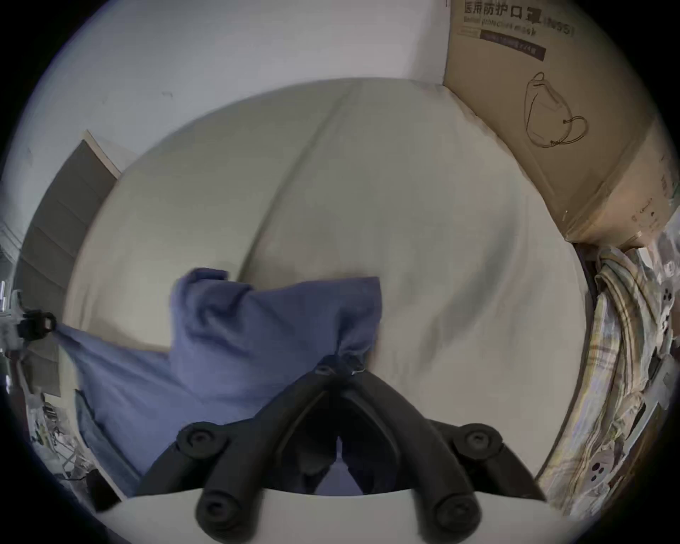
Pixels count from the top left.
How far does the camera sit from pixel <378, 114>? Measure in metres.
approximately 0.272m
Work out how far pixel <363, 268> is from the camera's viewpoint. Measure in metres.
approximately 0.163m
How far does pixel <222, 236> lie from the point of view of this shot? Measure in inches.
approximately 7.7in
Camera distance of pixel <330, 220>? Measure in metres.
approximately 0.186m
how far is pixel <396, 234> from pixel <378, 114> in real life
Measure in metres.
approximately 0.258m
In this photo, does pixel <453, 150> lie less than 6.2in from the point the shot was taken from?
no
